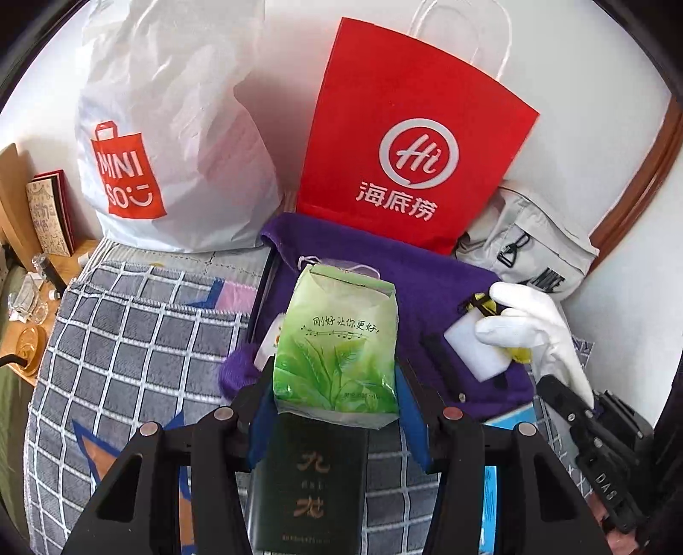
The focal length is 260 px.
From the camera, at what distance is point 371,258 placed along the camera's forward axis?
327 millimetres

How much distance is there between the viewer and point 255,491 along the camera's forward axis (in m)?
0.126

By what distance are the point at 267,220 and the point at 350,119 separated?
0.148 metres

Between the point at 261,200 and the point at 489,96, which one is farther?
the point at 261,200

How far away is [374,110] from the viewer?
7.86 inches

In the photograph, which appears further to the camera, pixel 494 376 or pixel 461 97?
pixel 494 376

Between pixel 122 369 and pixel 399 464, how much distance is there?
11.11 inches

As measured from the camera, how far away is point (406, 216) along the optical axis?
0.302 m

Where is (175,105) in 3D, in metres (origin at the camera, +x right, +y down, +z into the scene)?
(-0.111, -0.132, 0.118)

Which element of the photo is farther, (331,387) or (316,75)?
(316,75)

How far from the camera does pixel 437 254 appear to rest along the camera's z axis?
33.8 cm

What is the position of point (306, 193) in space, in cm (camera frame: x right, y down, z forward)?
(-3.6, -12.1, 29.0)

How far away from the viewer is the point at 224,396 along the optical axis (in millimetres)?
200

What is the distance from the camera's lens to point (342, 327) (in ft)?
0.384

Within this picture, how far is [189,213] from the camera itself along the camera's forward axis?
0.205m

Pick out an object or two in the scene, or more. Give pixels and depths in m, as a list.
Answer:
- green tea-leaf pack (337,345): 0.112 m

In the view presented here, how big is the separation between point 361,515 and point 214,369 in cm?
17.2

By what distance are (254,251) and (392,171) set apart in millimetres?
184
